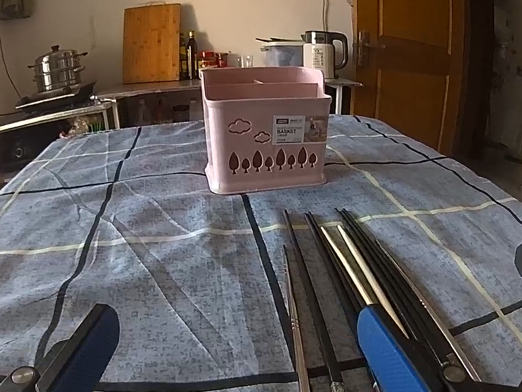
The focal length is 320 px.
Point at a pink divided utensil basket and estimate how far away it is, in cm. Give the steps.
Pixel: (265, 115)
Edge pixels: (205, 132), (327, 127)
Apparent span = sqrt((327 - 205)^2 + (132 - 127)^2) = 122 px
Real span ≈ 14.4 cm
Distance from the camera = focal length * real span / apparent span = 320 * 14.4 / 122 = 37.8 cm
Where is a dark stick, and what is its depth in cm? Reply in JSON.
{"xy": [338, 388], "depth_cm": 15.6}
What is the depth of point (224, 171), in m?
0.373
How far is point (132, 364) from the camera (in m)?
0.173
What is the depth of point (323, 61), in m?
1.278
